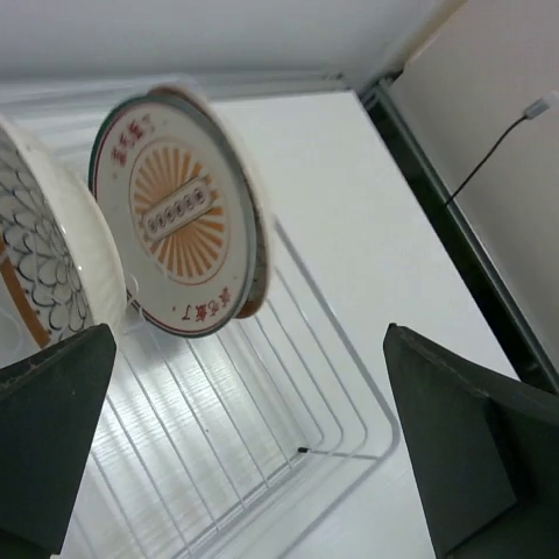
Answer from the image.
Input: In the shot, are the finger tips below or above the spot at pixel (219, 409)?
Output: Above
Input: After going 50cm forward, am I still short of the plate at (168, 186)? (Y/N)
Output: N
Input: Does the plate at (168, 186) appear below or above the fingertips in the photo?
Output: Above
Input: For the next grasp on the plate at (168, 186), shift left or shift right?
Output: Left
